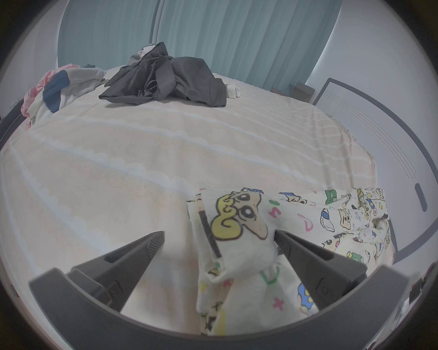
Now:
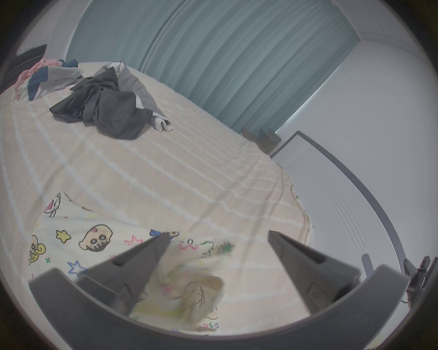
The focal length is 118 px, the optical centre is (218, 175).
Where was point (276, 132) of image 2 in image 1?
[306, 83]
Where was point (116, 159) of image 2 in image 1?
[234, 123]
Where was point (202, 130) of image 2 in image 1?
[253, 94]
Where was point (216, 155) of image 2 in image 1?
[283, 112]
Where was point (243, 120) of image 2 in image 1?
[270, 80]
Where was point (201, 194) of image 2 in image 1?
[306, 144]
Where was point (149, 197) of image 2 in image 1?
[287, 150]
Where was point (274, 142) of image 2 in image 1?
[308, 94]
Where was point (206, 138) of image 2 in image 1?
[264, 100]
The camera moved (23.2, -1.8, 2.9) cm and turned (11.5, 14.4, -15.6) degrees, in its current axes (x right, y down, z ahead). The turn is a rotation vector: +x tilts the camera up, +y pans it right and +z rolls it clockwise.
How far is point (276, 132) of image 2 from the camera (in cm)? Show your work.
Same point in image 1: (306, 83)
Lens distortion: too large to triangulate
Depth by eye ≈ 140.6 cm
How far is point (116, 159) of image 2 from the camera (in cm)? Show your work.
Same point in image 1: (234, 123)
Lens distortion: too large to triangulate
Depth by eye ≈ 22.4 cm
